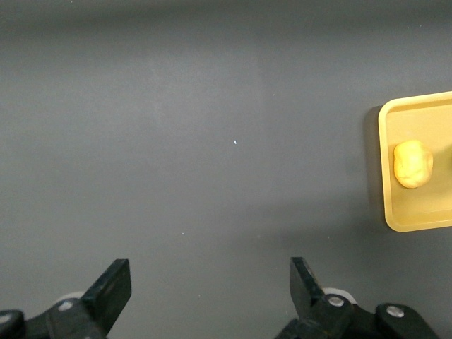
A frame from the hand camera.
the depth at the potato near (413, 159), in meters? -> 0.512 meters.
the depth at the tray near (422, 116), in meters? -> 0.543 meters.
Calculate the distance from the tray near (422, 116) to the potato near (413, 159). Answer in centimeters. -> 10.0 centimeters.
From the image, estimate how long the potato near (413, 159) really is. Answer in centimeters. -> 9.2 centimeters.
